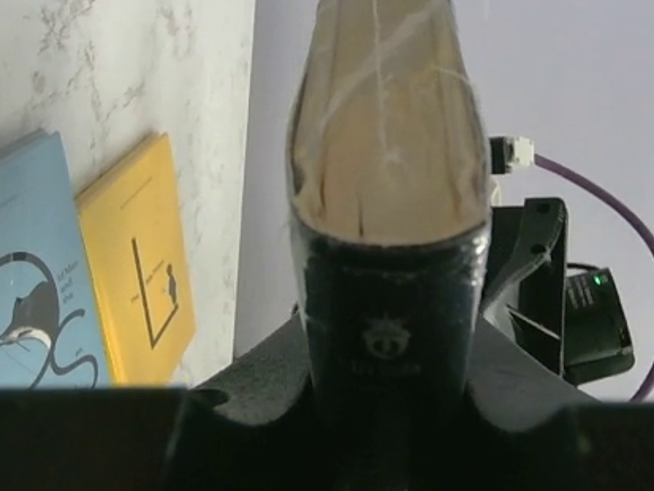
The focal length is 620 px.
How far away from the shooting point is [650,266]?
0.790 m

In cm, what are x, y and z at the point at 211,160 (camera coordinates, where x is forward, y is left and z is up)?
(69.1, 12.5, 9.3)

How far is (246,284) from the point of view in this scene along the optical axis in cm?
86.1

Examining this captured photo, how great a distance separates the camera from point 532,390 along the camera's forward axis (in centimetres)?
7.4

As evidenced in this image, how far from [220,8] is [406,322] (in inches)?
26.95

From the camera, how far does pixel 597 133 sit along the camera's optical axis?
788mm

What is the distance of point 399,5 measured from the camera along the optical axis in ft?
0.240

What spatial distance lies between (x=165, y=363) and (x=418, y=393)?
1.777 ft

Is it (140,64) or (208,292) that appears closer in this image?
(140,64)

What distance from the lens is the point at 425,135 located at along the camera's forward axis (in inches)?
2.38

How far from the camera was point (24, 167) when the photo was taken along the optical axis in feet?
1.186

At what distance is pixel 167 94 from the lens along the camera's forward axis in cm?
56.5

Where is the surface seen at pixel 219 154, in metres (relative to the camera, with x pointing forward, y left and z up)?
(0.719, 0.121, 0.105)

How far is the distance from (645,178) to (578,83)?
156 millimetres

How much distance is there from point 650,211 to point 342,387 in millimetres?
837

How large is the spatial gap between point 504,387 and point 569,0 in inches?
32.93

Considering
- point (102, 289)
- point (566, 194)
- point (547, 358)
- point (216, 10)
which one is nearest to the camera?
point (547, 358)

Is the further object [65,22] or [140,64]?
[140,64]

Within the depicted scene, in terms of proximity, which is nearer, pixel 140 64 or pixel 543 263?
pixel 543 263

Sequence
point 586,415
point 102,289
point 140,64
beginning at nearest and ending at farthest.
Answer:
point 586,415, point 102,289, point 140,64

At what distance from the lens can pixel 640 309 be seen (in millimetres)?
796

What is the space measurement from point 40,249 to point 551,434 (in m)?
0.394

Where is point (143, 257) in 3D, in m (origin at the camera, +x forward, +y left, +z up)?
(0.515, 0.145, -0.009)
